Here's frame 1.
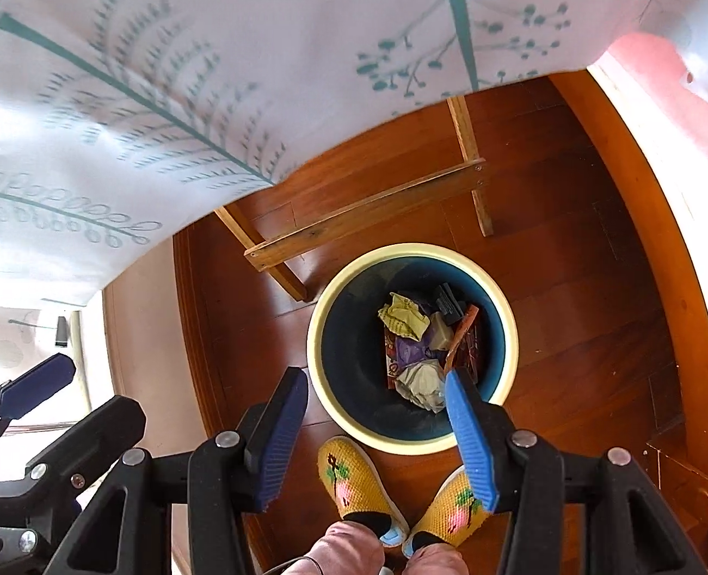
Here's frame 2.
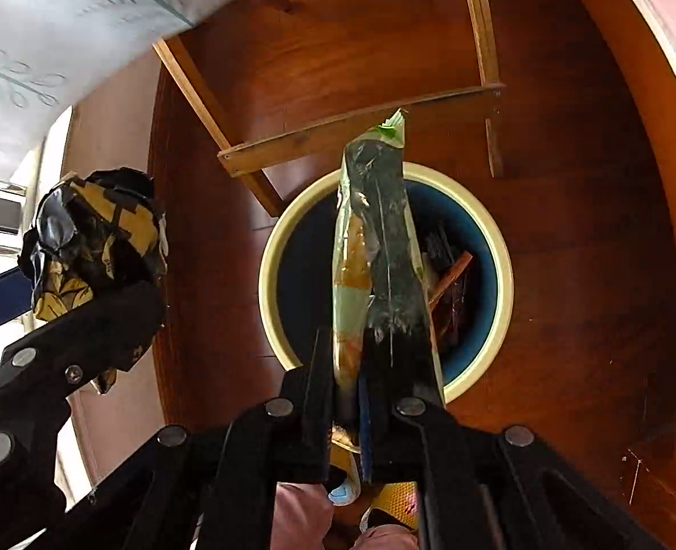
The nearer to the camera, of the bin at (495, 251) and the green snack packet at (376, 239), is the green snack packet.
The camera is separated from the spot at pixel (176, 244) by seventy centimetres.
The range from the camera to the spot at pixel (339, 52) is fifty-eight centimetres.
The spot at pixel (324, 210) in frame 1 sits sixty-seven centimetres from the camera.
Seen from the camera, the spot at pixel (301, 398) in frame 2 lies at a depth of nine centimetres.
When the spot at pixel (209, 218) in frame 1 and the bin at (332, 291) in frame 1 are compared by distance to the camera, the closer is the bin at (332, 291) in frame 1.
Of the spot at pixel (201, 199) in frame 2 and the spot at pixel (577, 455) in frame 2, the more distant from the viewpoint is the spot at pixel (201, 199) in frame 2.
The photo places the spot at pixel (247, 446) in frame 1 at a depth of eight centimetres.
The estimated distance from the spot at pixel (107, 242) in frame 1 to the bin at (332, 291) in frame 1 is twenty-six centimetres.
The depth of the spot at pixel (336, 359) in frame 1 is forty-two centimetres.
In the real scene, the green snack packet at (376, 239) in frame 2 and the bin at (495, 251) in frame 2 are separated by twenty centimetres, point to point.
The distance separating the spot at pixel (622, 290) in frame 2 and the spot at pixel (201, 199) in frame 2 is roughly seventy-nine centimetres.
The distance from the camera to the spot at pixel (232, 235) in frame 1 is seventy-five centimetres.
